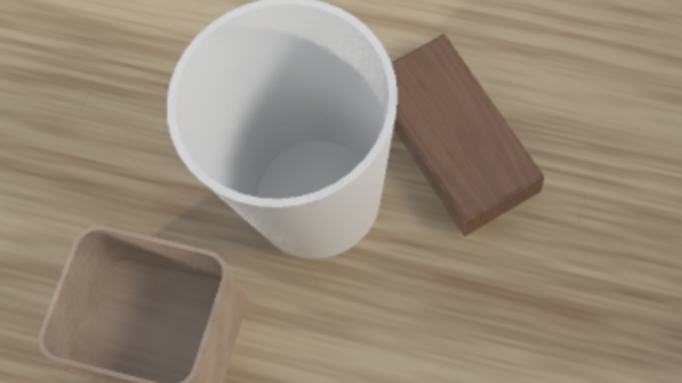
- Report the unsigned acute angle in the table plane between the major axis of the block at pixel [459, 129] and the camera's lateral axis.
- 60°
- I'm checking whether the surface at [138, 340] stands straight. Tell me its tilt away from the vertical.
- 90°
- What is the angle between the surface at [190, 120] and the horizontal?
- 83°
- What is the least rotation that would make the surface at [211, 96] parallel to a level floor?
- 83°
